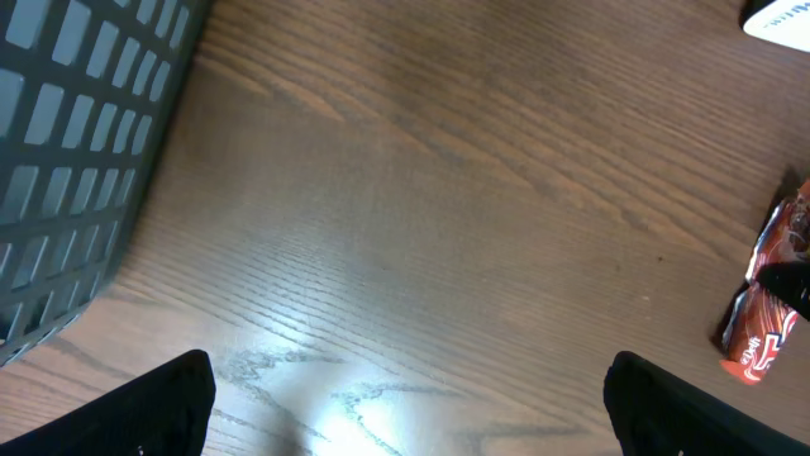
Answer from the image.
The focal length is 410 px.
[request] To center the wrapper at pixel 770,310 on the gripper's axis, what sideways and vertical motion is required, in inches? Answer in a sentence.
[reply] To center the wrapper at pixel 770,310 on the tool axis, the gripper moves 12.1 inches right and 5.6 inches down.
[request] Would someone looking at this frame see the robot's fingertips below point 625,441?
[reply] No.
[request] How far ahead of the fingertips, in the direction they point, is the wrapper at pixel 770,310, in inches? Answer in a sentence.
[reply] The axial distance from the jaws to the wrapper at pixel 770,310 is 8.3 inches.
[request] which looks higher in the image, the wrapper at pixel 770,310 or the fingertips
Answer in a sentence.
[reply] The wrapper at pixel 770,310 is higher in the image.
